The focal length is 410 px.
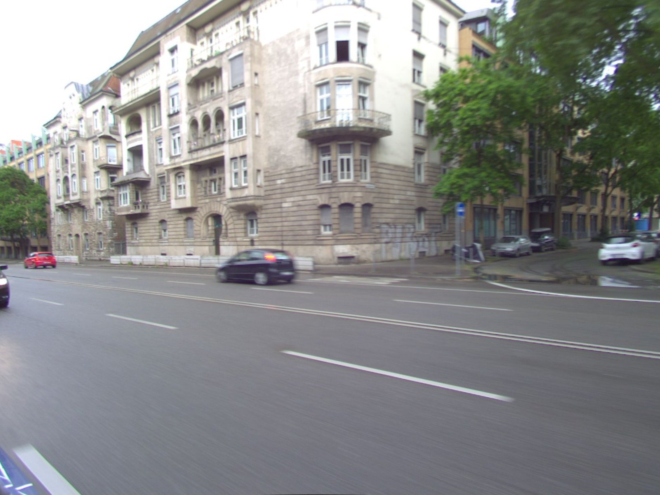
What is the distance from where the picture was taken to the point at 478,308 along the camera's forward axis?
9.43 metres

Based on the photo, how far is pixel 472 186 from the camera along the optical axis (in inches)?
958

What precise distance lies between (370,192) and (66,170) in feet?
138

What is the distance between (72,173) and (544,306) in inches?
2063

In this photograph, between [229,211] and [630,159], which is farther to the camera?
[630,159]

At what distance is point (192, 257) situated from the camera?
33.7 meters

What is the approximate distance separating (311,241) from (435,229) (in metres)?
9.93

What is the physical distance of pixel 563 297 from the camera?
11247 millimetres

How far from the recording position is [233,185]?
28820mm

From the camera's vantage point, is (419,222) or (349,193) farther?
(419,222)

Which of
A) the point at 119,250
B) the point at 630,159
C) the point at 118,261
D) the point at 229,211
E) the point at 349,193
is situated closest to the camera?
the point at 349,193

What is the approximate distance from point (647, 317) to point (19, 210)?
7463cm

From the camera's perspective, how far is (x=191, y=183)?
3261 cm

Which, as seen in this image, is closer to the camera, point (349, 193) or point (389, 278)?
point (389, 278)

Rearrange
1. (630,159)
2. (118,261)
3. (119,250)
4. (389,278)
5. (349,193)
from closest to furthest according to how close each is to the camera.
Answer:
(389,278) → (349,193) → (118,261) → (119,250) → (630,159)

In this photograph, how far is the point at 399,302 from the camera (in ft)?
35.5

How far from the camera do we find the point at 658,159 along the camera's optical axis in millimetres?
49068

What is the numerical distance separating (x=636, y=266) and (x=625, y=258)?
29.8 inches

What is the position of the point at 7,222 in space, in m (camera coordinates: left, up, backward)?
(46.93, 3.54, -58.46)

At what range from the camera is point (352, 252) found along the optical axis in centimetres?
2429

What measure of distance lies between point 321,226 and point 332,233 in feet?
3.82

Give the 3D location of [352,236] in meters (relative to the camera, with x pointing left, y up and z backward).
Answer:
(-1.32, 0.65, -24.20)

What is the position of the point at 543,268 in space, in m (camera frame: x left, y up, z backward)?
(-10.50, -1.02, -20.62)
